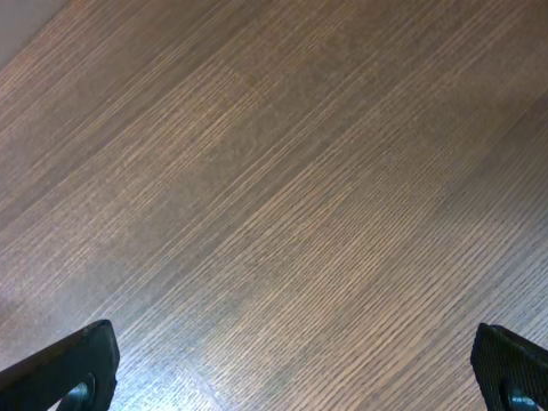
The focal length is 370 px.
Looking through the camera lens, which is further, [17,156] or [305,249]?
[17,156]

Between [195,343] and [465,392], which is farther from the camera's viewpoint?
[195,343]

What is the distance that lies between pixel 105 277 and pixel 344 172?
18.8 centimetres

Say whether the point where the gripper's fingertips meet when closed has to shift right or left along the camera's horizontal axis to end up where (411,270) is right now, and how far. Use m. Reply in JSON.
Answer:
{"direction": "right", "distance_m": 0.084}

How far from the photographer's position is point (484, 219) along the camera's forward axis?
0.769 ft

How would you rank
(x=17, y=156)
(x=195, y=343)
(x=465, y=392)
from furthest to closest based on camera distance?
(x=17, y=156) → (x=195, y=343) → (x=465, y=392)

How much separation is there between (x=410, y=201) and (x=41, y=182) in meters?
0.28

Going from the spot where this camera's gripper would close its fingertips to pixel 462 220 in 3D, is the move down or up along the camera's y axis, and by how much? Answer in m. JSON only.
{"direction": "up", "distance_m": 0.024}

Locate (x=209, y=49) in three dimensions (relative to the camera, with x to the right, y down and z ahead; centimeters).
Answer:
(-5.0, -12.2, 29.3)

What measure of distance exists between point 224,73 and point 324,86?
7.8 centimetres

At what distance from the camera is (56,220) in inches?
11.56

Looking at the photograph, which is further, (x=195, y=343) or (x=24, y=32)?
(x=24, y=32)

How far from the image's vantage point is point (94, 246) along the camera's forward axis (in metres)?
0.28

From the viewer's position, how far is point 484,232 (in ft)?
0.77

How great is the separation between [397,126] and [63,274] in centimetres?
26.7

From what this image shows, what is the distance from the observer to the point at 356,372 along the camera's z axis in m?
0.23

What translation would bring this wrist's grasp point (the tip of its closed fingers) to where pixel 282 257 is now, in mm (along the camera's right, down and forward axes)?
(-1, 1, 162)

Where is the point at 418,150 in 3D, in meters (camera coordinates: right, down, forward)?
(0.100, -0.039, 0.250)

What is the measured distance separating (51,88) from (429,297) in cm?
33.1

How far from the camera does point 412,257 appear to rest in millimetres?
240

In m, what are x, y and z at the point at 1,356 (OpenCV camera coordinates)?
(-0.197, 0.110, 0.284)

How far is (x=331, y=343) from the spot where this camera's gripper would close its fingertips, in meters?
0.16

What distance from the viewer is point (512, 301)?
223 mm

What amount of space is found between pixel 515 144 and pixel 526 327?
4.72 inches

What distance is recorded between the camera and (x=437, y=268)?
235 mm

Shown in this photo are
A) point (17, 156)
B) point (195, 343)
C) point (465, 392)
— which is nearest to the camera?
point (465, 392)

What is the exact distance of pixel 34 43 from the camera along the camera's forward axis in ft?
1.06
